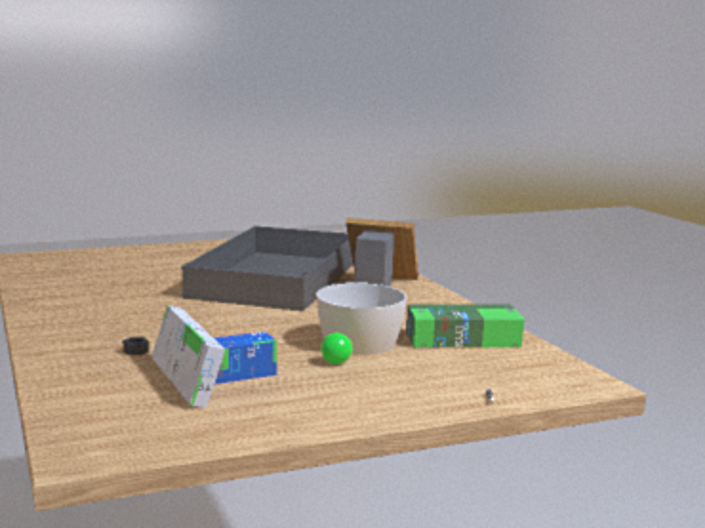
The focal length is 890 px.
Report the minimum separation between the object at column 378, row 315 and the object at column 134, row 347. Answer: roughly 24.2cm
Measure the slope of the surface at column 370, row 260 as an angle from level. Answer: roughly 90 deg
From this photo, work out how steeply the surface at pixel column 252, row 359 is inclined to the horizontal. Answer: roughly 90 deg
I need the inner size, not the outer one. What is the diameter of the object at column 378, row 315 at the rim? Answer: roughly 12.4cm
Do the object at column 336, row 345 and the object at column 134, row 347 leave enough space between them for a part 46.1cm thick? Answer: no
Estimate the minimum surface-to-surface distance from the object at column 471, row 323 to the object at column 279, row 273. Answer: roughly 18.4cm
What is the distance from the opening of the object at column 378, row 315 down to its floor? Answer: roughly 6.5cm
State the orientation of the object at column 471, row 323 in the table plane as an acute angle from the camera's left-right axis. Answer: roughly 6 deg
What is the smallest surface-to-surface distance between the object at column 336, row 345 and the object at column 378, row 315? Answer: roughly 1.4cm
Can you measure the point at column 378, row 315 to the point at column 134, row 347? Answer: roughly 33.9cm
